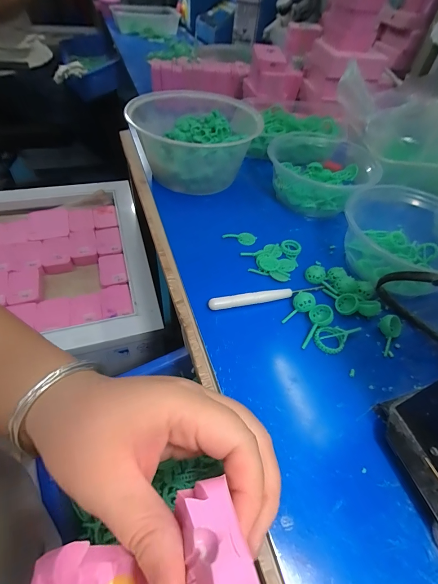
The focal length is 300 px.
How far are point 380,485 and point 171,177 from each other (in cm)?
35.9

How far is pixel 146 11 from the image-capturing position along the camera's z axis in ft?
3.207

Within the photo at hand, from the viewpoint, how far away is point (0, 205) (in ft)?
1.935

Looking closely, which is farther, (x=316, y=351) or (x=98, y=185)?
(x=98, y=185)

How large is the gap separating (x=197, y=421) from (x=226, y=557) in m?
0.047

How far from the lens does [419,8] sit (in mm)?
615

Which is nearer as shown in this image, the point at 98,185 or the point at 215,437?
the point at 215,437

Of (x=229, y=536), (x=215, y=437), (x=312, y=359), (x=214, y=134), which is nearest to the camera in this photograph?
(x=229, y=536)

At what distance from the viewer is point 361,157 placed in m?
0.382

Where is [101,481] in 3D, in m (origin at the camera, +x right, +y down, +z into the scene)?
(-0.048, 0.077, 0.121)

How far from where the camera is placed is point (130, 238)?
0.631 meters

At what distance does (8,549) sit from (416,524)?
9.63 inches

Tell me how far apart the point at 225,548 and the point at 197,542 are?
10mm

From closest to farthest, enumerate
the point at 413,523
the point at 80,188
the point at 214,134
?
the point at 413,523 → the point at 214,134 → the point at 80,188

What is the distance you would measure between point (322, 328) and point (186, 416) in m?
0.171

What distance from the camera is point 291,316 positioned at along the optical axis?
0.274 metres

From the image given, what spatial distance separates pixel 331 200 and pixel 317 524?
0.328 meters

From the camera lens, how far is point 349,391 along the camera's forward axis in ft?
0.774

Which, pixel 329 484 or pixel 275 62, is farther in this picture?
pixel 275 62

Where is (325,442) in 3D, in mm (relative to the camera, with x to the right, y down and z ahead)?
(75, 106, 210)

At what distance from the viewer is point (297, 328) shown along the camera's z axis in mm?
267

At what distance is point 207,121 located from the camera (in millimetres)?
398

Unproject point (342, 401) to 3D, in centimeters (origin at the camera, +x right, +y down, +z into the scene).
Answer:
(9.6, 8.4, 23.0)
